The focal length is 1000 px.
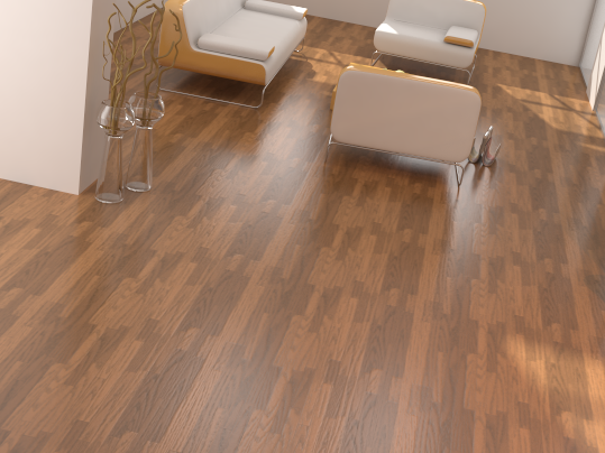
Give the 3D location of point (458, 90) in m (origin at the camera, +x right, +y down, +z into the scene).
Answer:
(0.97, -0.85, 6.17)

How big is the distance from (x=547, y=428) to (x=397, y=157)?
312 cm

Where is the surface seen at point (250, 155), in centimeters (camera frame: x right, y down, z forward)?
(-33, -46, 640)

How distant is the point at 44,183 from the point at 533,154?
3689mm

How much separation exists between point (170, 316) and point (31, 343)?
62cm

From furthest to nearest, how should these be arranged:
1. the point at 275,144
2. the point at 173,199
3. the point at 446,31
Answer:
the point at 446,31 > the point at 275,144 > the point at 173,199

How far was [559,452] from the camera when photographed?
12.6 feet

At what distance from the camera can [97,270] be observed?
4641 mm

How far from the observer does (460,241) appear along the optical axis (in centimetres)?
562

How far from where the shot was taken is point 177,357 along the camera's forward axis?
406cm

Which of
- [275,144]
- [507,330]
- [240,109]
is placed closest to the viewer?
[507,330]

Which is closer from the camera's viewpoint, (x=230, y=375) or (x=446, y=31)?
(x=230, y=375)

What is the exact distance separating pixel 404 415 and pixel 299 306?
89cm

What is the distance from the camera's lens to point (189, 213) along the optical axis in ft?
17.7

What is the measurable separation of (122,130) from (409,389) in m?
2.12

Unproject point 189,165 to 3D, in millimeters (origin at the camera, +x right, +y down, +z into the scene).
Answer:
(-689, -373, 6067)

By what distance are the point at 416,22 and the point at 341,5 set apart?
1.58 meters

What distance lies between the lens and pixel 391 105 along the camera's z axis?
624 centimetres

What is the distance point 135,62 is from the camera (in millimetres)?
8000

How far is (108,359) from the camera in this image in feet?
13.0

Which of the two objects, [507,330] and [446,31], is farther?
[446,31]

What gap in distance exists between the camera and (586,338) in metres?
4.76

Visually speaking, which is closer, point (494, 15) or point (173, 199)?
point (173, 199)
